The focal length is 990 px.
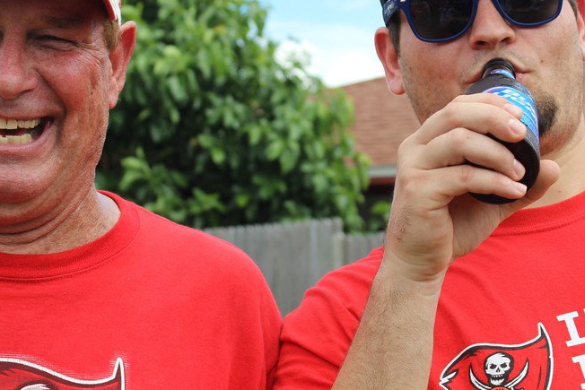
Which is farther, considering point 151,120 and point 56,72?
point 151,120

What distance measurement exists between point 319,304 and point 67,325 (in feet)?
1.94

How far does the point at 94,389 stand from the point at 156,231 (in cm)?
48

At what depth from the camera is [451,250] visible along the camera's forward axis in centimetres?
204

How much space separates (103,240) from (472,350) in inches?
35.9

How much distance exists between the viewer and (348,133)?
7103mm

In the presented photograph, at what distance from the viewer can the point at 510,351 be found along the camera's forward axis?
2182 mm

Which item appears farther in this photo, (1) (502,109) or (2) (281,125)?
(2) (281,125)

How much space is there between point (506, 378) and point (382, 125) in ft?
38.3

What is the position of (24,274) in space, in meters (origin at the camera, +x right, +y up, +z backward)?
(-0.62, -0.18, -2.30)

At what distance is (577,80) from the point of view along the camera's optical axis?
242 centimetres

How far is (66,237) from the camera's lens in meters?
2.41

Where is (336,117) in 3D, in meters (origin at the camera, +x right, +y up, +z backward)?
(0.30, 0.53, -6.67)

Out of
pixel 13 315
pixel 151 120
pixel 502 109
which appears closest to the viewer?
pixel 502 109

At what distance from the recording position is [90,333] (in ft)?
7.38

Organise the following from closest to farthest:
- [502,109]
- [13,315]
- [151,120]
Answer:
[502,109] < [13,315] < [151,120]

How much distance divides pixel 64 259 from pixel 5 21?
0.57 meters

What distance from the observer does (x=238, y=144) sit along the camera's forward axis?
6285 mm

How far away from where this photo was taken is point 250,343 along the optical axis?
7.89 feet

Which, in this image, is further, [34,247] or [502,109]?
[34,247]

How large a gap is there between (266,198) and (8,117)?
4375mm

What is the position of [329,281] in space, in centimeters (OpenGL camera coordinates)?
(9, -21, -243)

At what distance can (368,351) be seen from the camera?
201 cm
